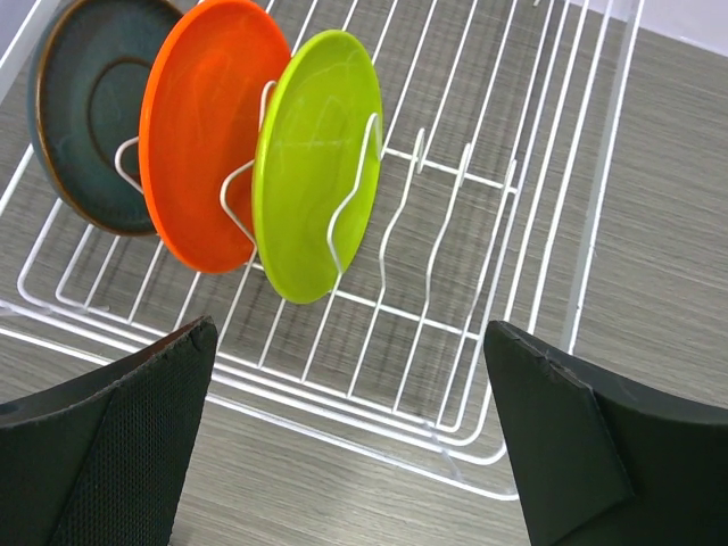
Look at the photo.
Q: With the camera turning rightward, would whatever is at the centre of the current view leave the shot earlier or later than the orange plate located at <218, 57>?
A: later
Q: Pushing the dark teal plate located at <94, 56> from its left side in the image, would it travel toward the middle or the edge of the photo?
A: the middle
